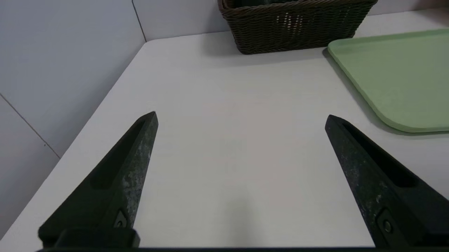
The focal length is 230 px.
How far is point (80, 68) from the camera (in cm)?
39.6
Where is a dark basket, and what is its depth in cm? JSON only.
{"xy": [294, 28], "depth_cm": 42.5}
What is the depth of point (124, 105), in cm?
38.7
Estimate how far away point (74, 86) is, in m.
0.380
